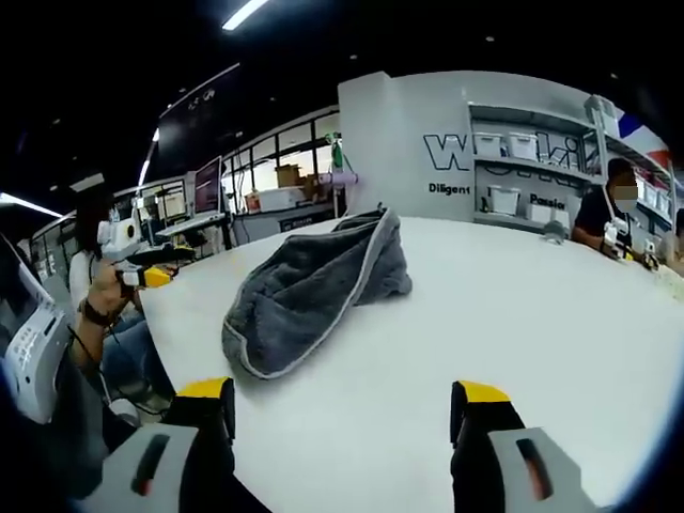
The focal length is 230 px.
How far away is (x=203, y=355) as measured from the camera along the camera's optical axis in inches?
8.86

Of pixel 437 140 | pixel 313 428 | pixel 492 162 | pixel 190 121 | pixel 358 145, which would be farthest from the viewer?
pixel 358 145

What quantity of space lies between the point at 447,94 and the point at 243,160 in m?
4.87

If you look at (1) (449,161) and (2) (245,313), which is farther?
(1) (449,161)

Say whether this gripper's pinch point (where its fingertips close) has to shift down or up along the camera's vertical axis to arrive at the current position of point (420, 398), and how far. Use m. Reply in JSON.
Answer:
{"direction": "down", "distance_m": 0.048}

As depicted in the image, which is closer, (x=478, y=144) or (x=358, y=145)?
(x=478, y=144)

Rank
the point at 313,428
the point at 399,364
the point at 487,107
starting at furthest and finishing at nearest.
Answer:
1. the point at 487,107
2. the point at 399,364
3. the point at 313,428

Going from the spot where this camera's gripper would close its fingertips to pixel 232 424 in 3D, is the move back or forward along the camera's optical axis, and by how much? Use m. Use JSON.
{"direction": "back", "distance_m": 0.052}

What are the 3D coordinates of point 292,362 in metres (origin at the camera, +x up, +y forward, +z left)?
(-0.082, 0.198, 0.048)

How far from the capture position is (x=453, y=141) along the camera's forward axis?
2.29m

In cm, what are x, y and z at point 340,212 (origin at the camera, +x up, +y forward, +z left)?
(88.6, 307.1, 4.2)

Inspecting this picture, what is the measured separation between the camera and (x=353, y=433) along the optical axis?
0.14 meters

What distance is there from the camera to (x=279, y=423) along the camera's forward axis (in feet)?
0.48

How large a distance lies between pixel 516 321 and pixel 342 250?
27.5 centimetres

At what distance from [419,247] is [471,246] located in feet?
0.55

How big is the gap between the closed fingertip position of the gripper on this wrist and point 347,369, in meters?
0.09

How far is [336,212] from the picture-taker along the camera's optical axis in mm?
2946

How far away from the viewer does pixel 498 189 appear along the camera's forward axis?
1.85m

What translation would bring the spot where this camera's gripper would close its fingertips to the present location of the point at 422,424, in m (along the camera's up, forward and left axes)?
(-0.059, 0.009, -0.049)

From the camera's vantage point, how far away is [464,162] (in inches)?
92.14

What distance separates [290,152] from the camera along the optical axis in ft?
13.48

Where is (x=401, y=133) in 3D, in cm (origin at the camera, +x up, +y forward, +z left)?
(191.1, 251.5, -77.6)

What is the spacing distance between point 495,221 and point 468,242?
2.05m

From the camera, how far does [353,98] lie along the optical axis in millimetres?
2524

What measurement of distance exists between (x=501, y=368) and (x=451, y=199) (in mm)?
2924

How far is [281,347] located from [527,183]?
3207 millimetres

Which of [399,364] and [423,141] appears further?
[423,141]
